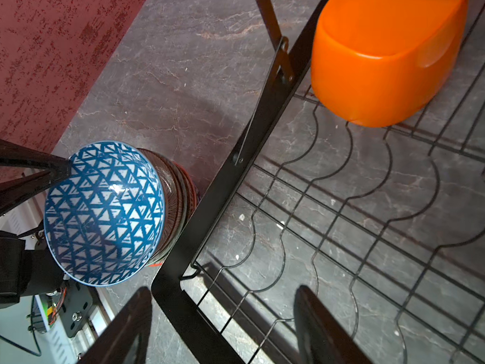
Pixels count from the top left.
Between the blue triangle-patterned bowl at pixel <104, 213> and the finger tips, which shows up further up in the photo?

In the photo, the blue triangle-patterned bowl at pixel <104, 213> appears further up.

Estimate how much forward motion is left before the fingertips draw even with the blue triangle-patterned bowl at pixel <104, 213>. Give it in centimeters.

About 13.7 cm, forward only.

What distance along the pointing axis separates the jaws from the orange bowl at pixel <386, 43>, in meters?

Something like 0.126 m.

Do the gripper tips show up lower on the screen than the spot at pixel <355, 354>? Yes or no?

No.

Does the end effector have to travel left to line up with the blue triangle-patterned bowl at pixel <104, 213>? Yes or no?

yes

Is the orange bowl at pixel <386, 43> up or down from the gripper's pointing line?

It's up.

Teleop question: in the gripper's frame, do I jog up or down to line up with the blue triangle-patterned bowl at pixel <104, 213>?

Shift down.

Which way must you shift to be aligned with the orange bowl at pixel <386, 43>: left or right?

Right, that's it.

